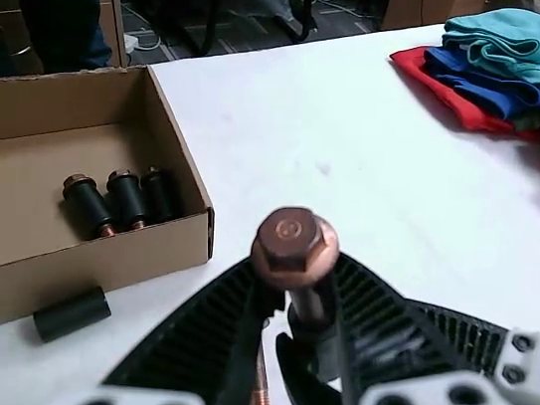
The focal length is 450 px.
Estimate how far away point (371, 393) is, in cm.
7.5
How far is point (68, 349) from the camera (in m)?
0.25
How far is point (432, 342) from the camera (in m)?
0.09
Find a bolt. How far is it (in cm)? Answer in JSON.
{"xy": [294, 242], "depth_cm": 10.6}
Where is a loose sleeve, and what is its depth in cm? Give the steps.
Position in the image: (72, 314)
Opposite edges: (65, 300), (78, 329)
Span in pixels = sqrt((78 - 65)**2 + (329 - 300)**2) = 32 px
Physical span ~ 1.8 cm
Depth = focal length * physical span / span in pixels = 450 * 1.8 / 32 = 25.3 cm
